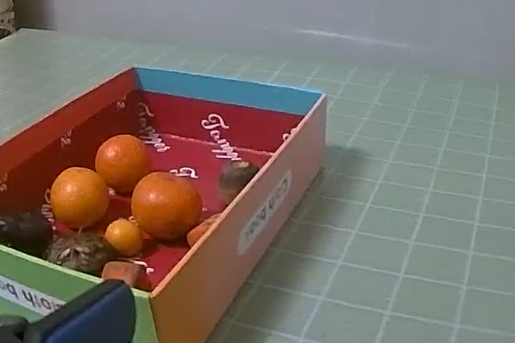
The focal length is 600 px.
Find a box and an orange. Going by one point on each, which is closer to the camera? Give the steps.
Box: at (199, 123), depth: about 47.0 cm
Orange: at (164, 202), depth: about 34.2 cm
Depths: 34.2 < 47.0
Closer to the camera: orange
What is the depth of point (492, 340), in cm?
29.2
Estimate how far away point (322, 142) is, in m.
0.438
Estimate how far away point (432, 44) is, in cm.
65.9
